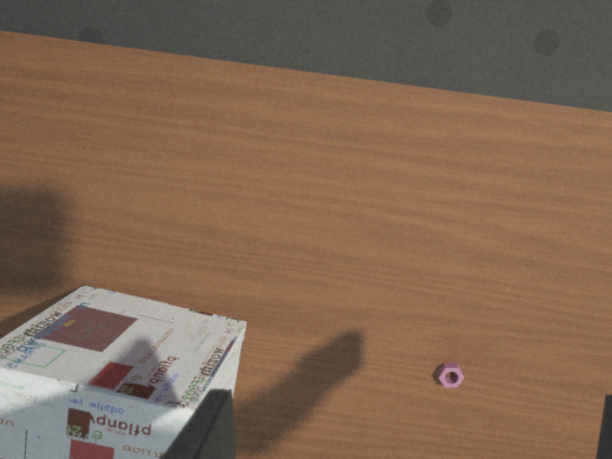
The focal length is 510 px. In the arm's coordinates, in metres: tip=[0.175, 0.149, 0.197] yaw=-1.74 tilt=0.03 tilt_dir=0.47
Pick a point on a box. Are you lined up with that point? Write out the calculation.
Box: at (98, 379)
Going straight down, the gripper lands at: (402, 269)
Offset right in the picture: about -0.100 m
Offset up in the picture: about -0.018 m
Picture right, in the arm's axes = (cos(yaw), sin(yaw)) = (cos(-1.74), sin(-1.74)) = (-0.168, -0.986)
Picture up, in the arm's axes = (-sin(yaw), cos(yaw)) = (0.986, -0.168)
Move = offset right * picture right + offset up * picture up = -0.100 * (-0.168, -0.986) + (-0.018) * (0.986, -0.168) = (-0.001, 0.102) m
Goal = tip + move = (0.175, 0.149) + (-0.001, 0.102) = (0.174, 0.251) m
Distance to move = sqrt((-0.001)^2 + 0.102^2) = 0.102 m
Lined up (within 0.02 m)? 0.102 >= 0.02, so no
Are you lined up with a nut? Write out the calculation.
Nut: at (450, 381)
Going straight down, the gripper lands at: (402, 269)
Offset right in the picture: about 0.023 m
Offset up in the picture: about -0.052 m
Picture right, in the arm's axes = (cos(yaw), sin(yaw)) = (cos(-1.74), sin(-1.74)) = (-0.168, -0.986)
Picture up, in the arm's axes = (-sin(yaw), cos(yaw)) = (0.986, -0.168)
Move = offset right * picture right + offset up * picture up = 0.023 * (-0.168, -0.986) + (-0.052) * (0.986, -0.168) = (-0.055, -0.014) m
Goal = tip + move = (0.175, 0.149) + (-0.055, -0.014) = (0.120, 0.135) m
Distance to move = sqrt((-0.055)^2 + (-0.014)^2) = 0.057 m
Lined up (within 0.02 m)? 0.057 >= 0.02, so no
